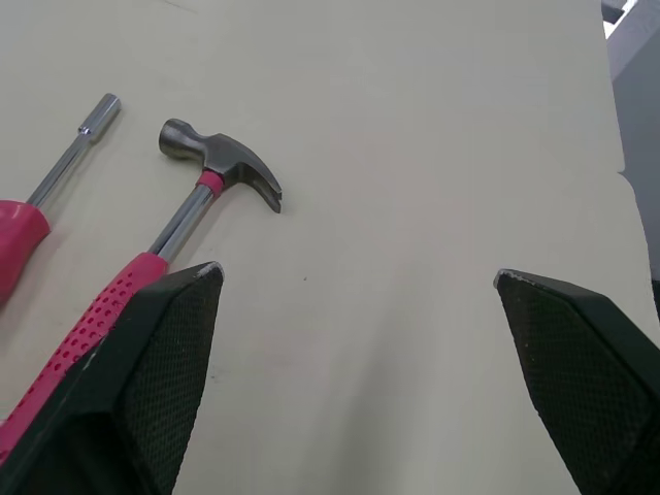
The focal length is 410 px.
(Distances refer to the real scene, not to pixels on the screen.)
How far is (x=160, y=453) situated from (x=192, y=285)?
0.100ft

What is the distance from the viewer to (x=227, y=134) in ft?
0.768

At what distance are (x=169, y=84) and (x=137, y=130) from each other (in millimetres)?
45

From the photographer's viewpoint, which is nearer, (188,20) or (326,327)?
(326,327)

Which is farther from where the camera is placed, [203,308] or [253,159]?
[253,159]

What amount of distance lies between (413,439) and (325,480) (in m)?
0.039

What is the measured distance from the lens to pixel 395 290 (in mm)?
199

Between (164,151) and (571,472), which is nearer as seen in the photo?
(571,472)

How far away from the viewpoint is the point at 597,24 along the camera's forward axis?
1.453 ft

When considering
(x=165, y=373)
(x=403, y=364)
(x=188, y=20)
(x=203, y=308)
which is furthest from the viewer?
(x=188, y=20)

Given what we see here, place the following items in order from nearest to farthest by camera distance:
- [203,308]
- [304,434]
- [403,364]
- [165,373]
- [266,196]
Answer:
[165,373] < [203,308] < [304,434] < [403,364] < [266,196]

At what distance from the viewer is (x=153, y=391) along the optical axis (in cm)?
6.2

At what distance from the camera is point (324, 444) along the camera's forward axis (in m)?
0.154

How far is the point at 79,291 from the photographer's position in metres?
0.169

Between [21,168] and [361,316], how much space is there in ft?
0.589

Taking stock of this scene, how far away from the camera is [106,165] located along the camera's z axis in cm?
20.6

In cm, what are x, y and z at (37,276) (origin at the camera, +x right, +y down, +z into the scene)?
(-12.3, 1.1, 16.8)

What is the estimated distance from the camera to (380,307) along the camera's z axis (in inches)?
7.56

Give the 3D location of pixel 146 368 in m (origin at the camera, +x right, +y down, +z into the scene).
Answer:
(-0.027, 0.018, 0.060)

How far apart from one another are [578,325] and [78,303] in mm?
177

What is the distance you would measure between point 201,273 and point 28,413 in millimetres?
95

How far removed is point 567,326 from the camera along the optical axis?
73mm

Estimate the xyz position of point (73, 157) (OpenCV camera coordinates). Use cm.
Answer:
(-12.9, -4.7, 20.1)
